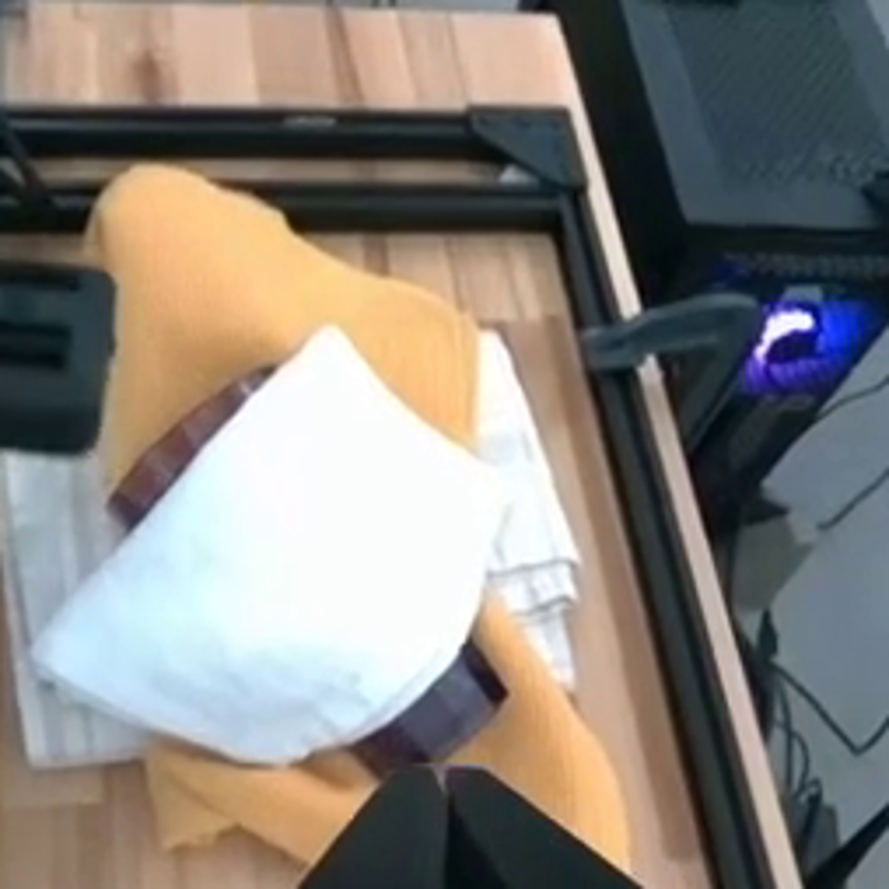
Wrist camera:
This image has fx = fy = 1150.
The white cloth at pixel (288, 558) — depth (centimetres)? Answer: 41.0 cm.
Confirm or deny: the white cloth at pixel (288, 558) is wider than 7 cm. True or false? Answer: True.
